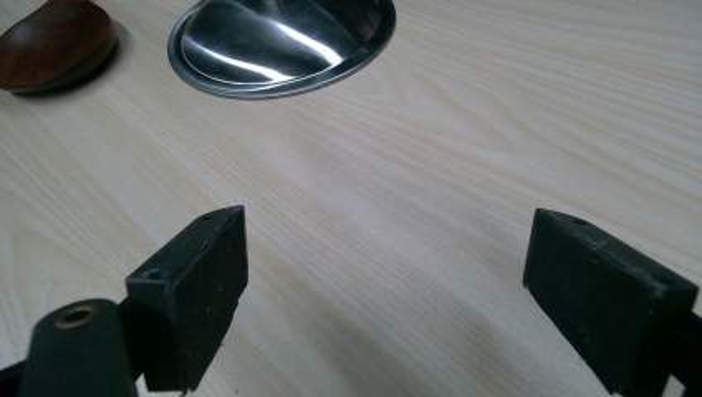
### How far away does pixel column 242, row 25 sit from the point where this was shot? In mm, please. No need to be exact.
218

### Is pixel column 75, row 159 more in the foreground than pixel column 434, row 235?
no

### closest to cam between pixel column 252, row 328 and pixel column 517, row 176?
pixel column 252, row 328

### How far from the camera would you say pixel column 331, row 68 is? In mm, please. No need to be exact.
200

### the depth at pixel column 512, row 93? In mm, please. No need to be exact.
180

### Let me check the distance from pixel column 517, row 176 to pixel column 252, row 328. In mm, please. No need to be exact.
122

### What is the Euclidean distance between pixel column 75, row 159 and pixel column 434, row 235? In mm, please. No need to be exact.
183

